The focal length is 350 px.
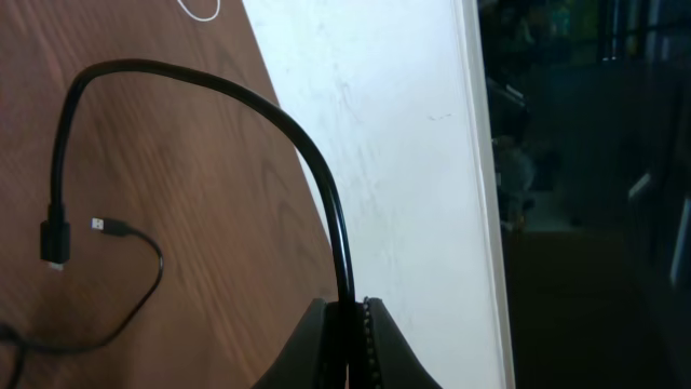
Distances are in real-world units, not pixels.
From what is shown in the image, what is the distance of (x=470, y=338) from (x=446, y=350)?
0.09 m

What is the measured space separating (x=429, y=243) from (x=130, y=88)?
22.92 inches

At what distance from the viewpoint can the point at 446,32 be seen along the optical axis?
1.707 ft

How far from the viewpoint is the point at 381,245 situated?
30.85 inches

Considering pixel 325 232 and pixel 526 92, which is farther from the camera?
pixel 526 92

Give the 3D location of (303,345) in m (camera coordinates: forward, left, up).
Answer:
(0.068, 0.009, -0.029)

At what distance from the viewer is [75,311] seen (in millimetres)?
371

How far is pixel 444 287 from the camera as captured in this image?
30.78 inches

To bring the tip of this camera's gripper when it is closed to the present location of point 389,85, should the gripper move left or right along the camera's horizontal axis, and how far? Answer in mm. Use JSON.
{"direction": "right", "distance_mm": 71}

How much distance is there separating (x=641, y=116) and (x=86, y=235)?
2.88m

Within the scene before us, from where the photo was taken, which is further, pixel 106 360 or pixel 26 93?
pixel 106 360

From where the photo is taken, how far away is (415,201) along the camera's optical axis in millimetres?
693

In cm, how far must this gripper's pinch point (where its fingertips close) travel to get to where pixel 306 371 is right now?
3.6

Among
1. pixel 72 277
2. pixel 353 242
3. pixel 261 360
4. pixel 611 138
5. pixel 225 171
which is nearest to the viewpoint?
pixel 72 277

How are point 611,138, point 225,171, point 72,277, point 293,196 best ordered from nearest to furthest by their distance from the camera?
point 72,277
point 225,171
point 293,196
point 611,138

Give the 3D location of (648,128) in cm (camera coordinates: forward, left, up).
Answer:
(221.8, -192.0, 42.9)

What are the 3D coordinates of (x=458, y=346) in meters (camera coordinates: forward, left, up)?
(0.863, -0.273, -0.373)

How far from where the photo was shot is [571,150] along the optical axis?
239.1 centimetres

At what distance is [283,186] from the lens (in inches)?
27.22

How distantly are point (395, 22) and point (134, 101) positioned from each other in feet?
1.27

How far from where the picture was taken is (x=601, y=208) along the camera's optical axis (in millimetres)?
2275

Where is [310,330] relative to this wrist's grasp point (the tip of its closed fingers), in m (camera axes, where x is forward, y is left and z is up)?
(-0.021, 0.007, 0.005)

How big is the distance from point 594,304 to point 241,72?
6.453ft

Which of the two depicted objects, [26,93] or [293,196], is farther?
[293,196]

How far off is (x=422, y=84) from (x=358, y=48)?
0.12m

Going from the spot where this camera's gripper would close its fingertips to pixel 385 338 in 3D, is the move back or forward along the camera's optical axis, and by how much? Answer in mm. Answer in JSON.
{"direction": "back", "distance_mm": 24}

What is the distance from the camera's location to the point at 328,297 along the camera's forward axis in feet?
2.70
